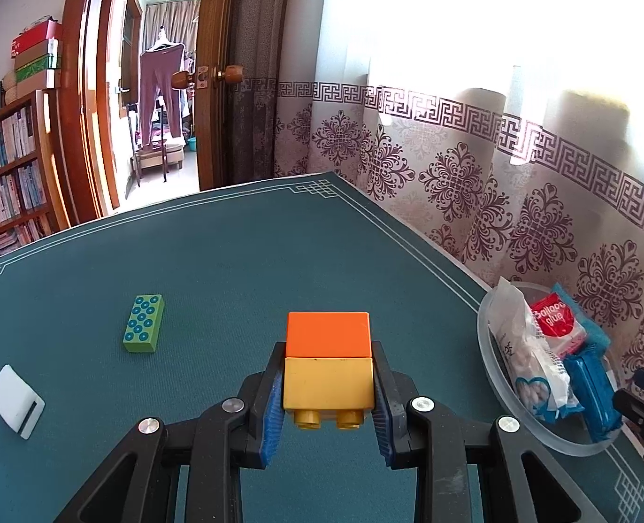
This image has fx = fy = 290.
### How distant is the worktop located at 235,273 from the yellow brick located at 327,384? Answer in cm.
Just about 24.2 cm.

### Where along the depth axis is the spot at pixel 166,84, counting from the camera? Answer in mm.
Estimated at 1922 mm.

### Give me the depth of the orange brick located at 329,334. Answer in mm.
105 mm, roughly.

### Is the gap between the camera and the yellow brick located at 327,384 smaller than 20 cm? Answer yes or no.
yes

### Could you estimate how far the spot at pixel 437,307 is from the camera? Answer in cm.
30.0 cm, roughly.

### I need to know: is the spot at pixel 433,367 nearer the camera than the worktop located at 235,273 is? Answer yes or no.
yes

